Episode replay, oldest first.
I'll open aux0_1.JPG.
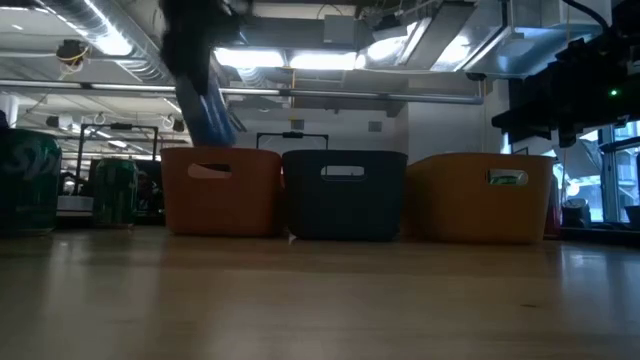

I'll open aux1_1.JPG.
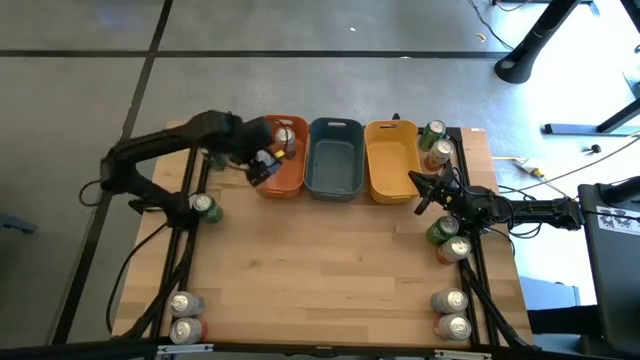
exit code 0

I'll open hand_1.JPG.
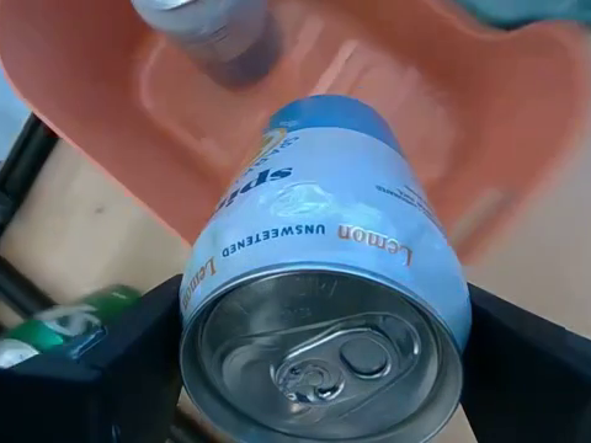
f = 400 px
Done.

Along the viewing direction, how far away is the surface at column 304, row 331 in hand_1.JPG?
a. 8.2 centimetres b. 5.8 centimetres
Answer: a
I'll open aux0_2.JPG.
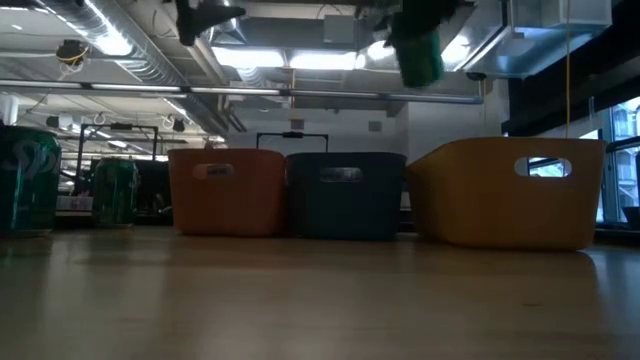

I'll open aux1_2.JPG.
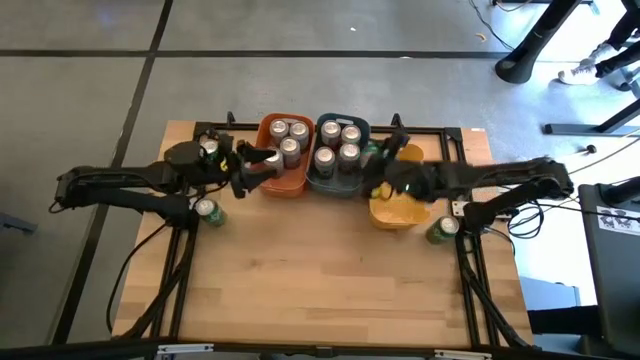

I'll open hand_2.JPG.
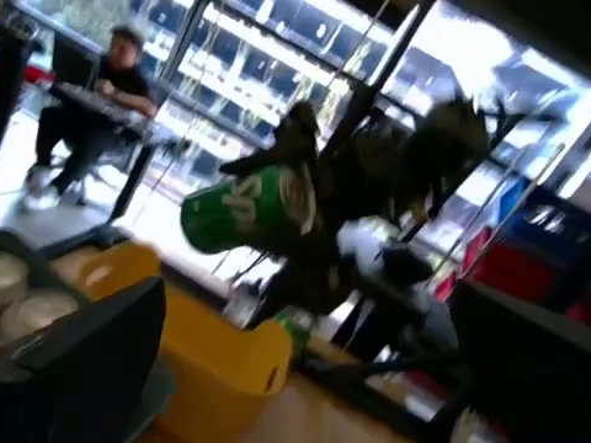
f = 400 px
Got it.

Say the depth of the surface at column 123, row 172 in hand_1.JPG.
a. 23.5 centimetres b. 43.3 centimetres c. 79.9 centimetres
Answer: a
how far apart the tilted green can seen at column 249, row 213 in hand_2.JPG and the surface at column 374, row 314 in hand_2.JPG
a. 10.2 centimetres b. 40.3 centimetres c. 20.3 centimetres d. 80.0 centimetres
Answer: d
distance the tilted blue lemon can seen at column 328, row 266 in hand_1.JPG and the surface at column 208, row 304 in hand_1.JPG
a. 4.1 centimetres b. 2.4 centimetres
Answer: b
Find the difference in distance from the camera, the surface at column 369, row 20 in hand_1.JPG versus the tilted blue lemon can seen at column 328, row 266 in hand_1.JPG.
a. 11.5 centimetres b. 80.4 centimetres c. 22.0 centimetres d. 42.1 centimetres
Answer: c
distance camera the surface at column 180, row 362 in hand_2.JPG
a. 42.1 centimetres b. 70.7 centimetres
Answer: a
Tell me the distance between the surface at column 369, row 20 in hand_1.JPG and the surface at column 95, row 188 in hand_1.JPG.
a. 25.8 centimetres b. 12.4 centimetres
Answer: a
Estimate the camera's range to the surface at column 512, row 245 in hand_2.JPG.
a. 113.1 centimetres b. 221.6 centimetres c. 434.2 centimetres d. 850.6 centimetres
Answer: b
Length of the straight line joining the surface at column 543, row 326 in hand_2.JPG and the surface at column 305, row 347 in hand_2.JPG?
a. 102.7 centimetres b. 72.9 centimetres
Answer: b
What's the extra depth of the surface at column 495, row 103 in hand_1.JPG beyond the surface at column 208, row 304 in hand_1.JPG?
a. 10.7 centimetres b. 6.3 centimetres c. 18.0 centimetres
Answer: c
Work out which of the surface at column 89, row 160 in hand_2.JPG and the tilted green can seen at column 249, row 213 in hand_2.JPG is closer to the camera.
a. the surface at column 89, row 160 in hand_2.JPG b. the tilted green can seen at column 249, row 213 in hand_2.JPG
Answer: b
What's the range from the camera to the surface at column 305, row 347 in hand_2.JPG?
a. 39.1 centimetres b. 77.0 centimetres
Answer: b
